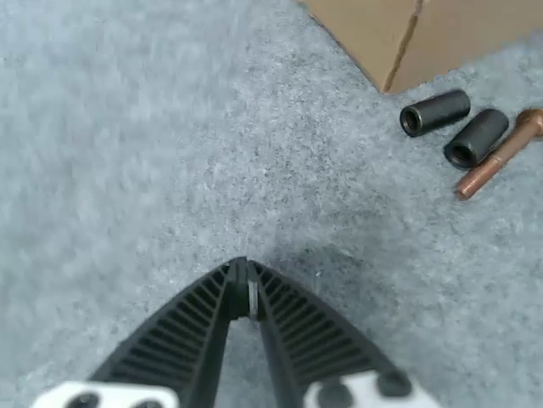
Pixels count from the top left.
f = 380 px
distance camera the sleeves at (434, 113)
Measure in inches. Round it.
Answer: Approx. 8 inches
